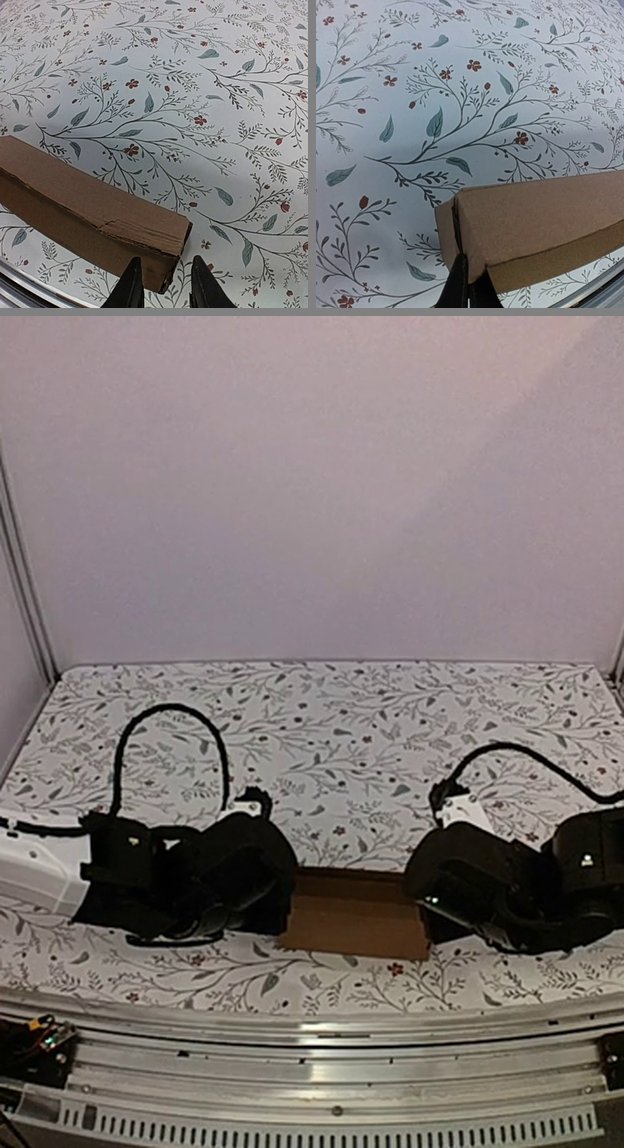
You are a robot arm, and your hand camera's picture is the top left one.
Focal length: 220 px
measured distance the point at (148, 49) to the paper box located at (79, 205):
0.267 m
measured distance the point at (298, 189) to the point at (128, 205):
0.198 m
measured distance the point at (151, 120) to the point at (159, 195):
0.090 m
measured distance the point at (246, 52) to the point at (148, 171):
0.233 m
proximity winner the point at (151, 120) vs the paper box located at (79, 205):
The paper box located at (79, 205)
the point at (159, 195) distance from viewpoint:
0.232 m
